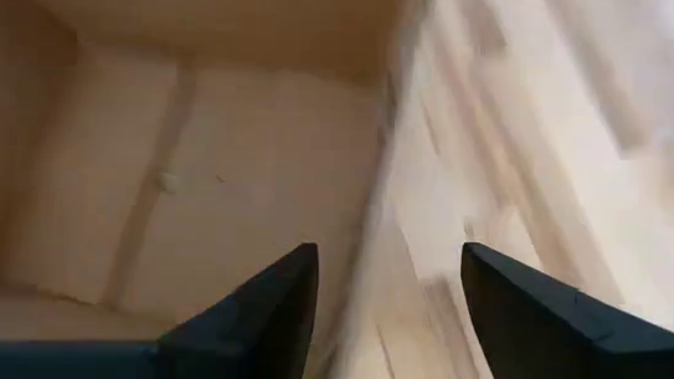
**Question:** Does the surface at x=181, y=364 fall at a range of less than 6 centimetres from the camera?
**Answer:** yes

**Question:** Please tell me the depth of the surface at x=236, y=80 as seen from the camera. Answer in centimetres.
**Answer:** 34.1 centimetres

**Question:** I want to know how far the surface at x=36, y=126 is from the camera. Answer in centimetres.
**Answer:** 33.5 centimetres

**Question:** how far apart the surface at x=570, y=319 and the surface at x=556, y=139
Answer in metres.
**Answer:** 0.275 metres

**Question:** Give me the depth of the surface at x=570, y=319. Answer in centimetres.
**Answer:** 6.2 centimetres

